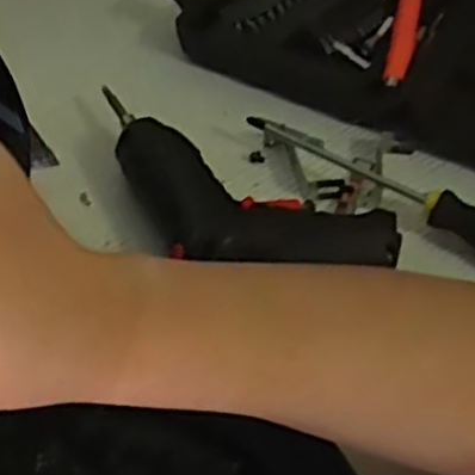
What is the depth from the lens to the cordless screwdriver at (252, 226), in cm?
47.6
